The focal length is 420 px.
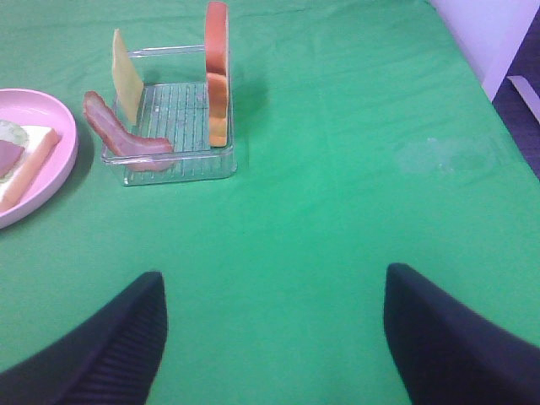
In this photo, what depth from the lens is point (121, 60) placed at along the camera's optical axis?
496mm

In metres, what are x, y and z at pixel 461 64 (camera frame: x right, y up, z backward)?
(0.258, 0.167, -0.576)

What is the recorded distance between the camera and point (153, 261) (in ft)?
1.309

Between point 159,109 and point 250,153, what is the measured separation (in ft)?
0.464

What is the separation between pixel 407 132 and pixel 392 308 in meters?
0.415

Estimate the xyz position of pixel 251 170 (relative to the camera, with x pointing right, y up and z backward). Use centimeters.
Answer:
(-2.1, 2.0, -46.6)

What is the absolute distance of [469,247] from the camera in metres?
0.398

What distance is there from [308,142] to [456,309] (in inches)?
16.03

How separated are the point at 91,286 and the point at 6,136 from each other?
0.214 metres

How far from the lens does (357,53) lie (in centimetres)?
59.8

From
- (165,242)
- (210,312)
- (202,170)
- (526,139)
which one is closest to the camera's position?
(210,312)

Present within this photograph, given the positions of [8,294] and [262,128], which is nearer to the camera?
[8,294]

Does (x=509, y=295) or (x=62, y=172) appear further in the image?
(x=62, y=172)

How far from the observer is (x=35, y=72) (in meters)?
0.588

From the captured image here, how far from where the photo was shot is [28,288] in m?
0.385

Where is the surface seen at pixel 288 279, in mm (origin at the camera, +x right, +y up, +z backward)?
(16, -83, -383)

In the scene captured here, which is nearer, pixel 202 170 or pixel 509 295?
pixel 509 295

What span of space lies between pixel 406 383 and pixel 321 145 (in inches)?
15.49

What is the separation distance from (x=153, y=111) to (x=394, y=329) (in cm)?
47.4

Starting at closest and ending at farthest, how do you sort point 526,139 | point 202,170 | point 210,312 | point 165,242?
point 210,312 < point 165,242 < point 202,170 < point 526,139

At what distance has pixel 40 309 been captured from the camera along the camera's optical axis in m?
0.372

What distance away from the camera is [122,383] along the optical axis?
0.087 meters

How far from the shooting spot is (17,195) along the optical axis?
1.446ft
